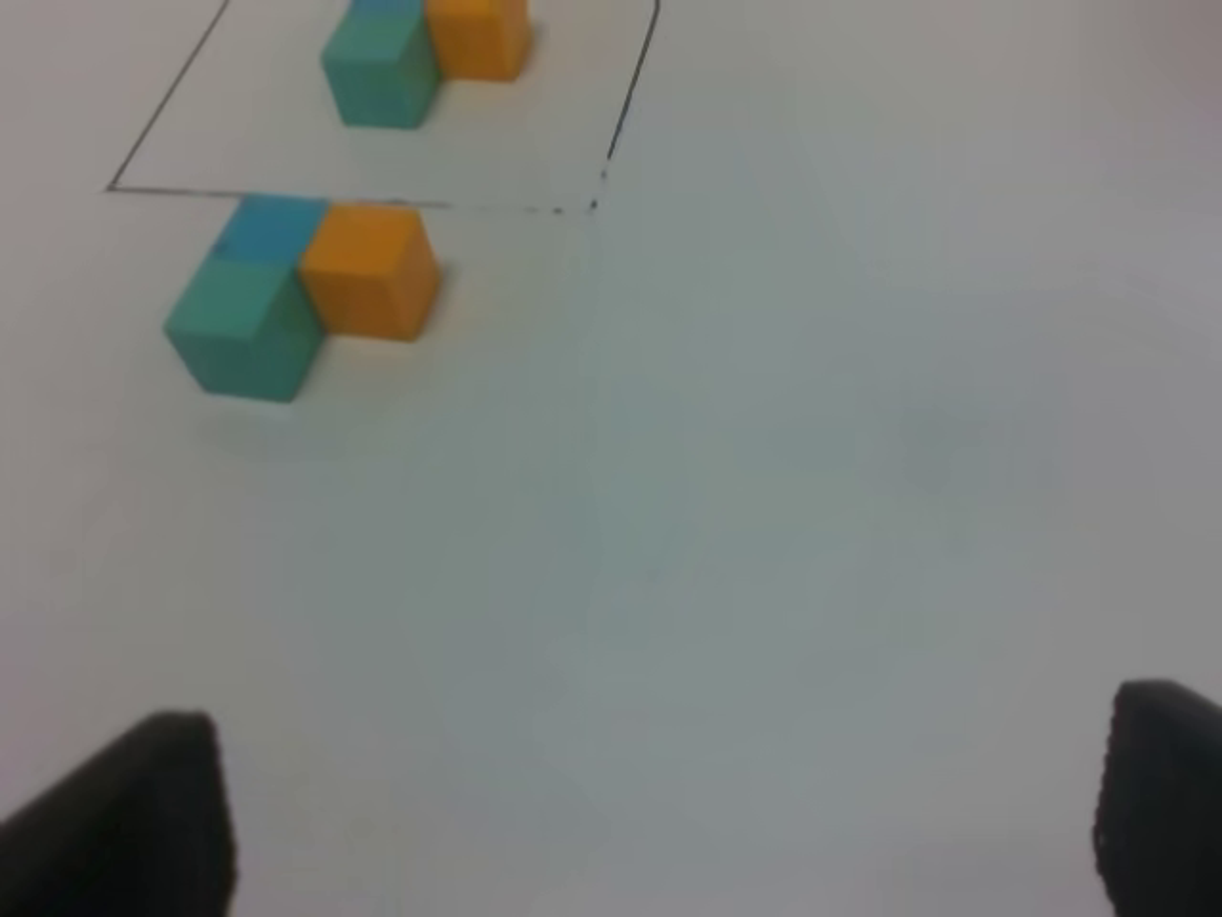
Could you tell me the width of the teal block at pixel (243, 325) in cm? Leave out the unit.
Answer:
6.0
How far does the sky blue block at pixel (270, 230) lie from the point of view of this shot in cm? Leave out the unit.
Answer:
46.9
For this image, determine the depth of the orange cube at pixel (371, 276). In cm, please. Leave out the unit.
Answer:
44.7
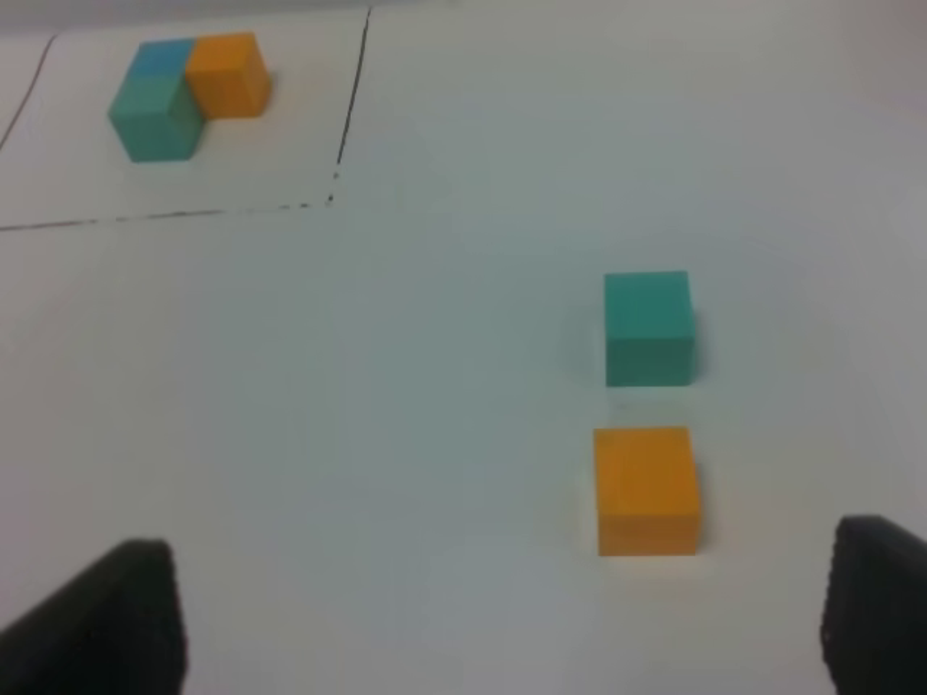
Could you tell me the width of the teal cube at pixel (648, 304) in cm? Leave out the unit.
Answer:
3.8
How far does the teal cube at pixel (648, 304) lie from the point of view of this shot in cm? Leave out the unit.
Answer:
40.1
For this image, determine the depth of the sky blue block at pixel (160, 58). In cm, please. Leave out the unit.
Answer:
55.3
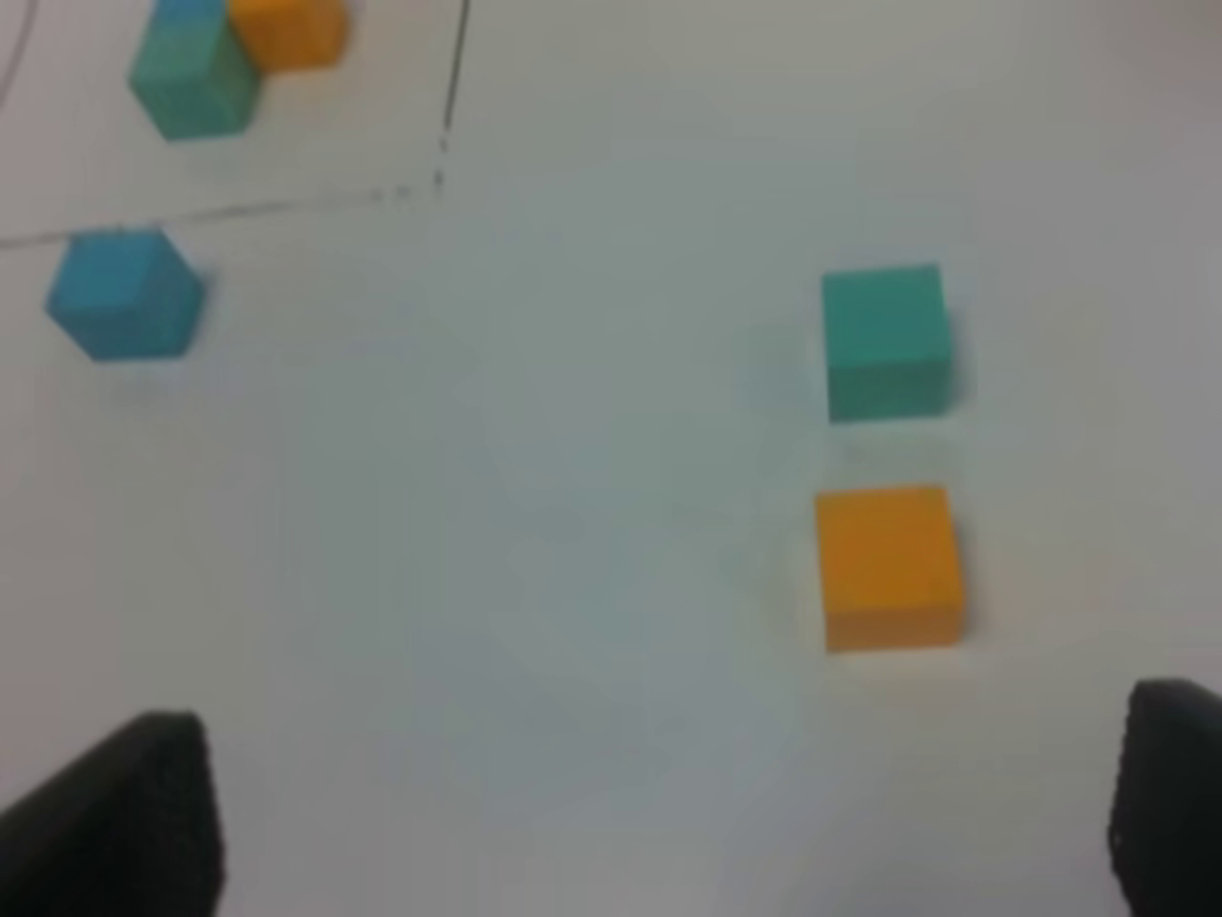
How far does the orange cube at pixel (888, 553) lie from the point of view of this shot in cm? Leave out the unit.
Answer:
34.1
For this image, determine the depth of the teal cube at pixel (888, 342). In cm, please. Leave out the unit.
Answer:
37.5
